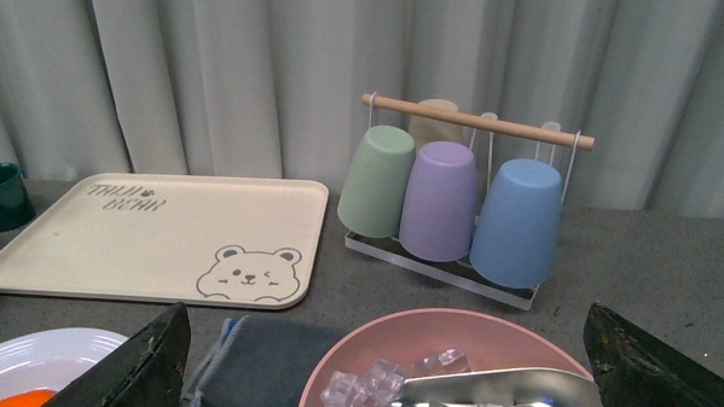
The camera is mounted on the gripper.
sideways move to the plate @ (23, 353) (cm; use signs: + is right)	-28.9
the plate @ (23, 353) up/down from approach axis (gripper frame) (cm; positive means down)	25.5
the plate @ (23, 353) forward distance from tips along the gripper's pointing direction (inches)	8.9
